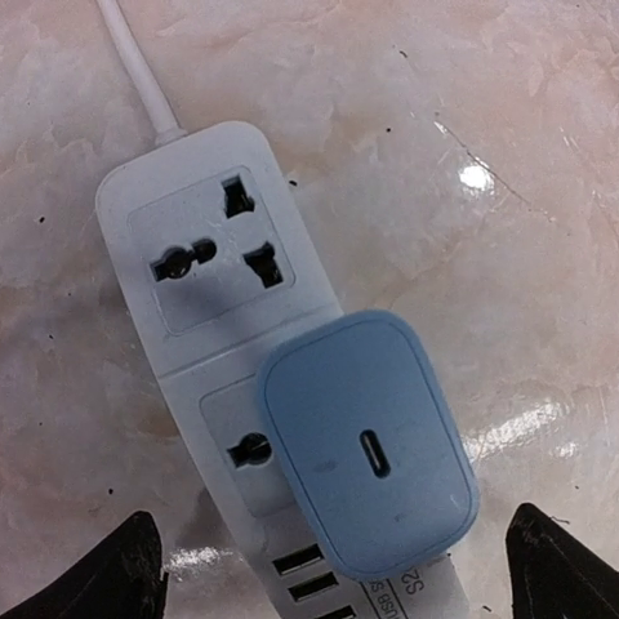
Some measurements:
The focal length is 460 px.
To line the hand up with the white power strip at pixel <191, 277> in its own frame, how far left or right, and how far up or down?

3.4 cm to the left / 4.7 cm up

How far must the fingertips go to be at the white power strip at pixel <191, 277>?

6.9 cm

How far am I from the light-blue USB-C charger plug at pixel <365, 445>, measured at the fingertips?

4.0 cm

